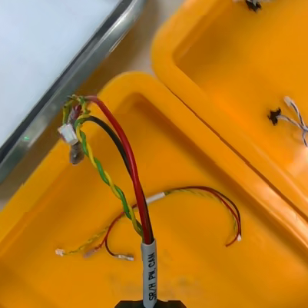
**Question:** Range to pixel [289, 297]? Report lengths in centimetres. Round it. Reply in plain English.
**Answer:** From the viewpoint of this photo, pixel [289, 297] is 32 centimetres away.

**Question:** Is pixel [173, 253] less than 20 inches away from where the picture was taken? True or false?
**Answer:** True.

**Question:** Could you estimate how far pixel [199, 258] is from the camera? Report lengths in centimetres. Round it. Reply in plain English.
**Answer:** The camera sees pixel [199, 258] at a depth of 31 centimetres.

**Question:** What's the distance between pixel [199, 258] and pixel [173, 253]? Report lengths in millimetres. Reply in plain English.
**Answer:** Pixel [199, 258] and pixel [173, 253] sit about 27 millimetres from each other.

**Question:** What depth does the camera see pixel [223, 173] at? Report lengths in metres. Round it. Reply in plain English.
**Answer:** Relative to the camera, pixel [223, 173] sits at a depth of 0.24 metres.

